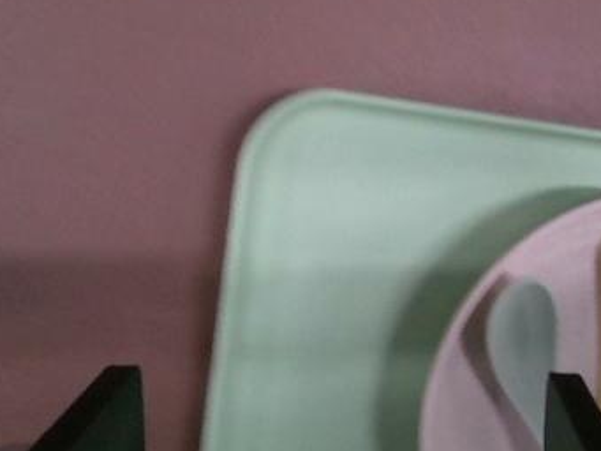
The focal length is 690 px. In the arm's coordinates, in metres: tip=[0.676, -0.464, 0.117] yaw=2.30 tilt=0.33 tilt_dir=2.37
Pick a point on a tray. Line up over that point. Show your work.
Tray: at (376, 205)
Where the gripper would land: (269, 290)
Error right in the image ≈ 0.046 m
Error up in the image ≈ 0.032 m
Image right, in the arm's axes = (cos(yaw), sin(yaw)) = (cos(2.30), sin(2.30)) = (-0.666, 0.746)
Image up, in the arm's axes = (-sin(yaw), cos(yaw)) = (-0.746, -0.666)
Move = error right × image right + error up × image up = 0.046 × (-0.666, 0.746) + 0.032 × (-0.746, -0.666) = (-0.055, 0.013) m
Goal = tip + move = (0.676, -0.464) + (-0.055, 0.013) = (0.621, -0.451) m
Length of the move = √((-0.055)² + 0.013²) = 0.057 m
Lined up before moving (within 0.02 m)? 0.057 ≥ 0.02, so no
